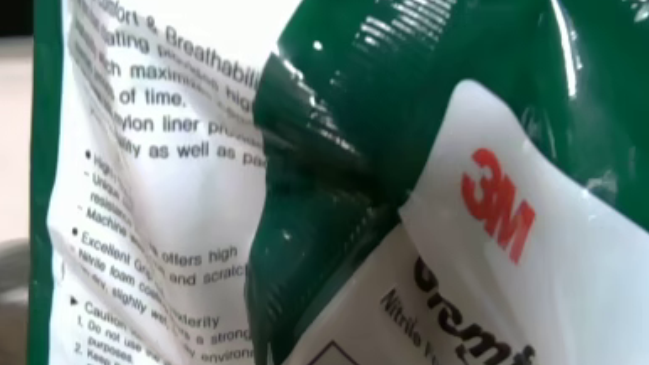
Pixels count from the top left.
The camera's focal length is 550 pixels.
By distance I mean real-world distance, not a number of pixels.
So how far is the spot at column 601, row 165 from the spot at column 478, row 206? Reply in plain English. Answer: A string stretched from the spot at column 601, row 165 to the spot at column 478, row 206 would measure 18 mm.
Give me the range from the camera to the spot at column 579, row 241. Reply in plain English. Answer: The distance from the camera to the spot at column 579, row 241 is 79 mm.
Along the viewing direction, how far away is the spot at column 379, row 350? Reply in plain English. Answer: The distance between the lens and the spot at column 379, row 350 is 82 mm.
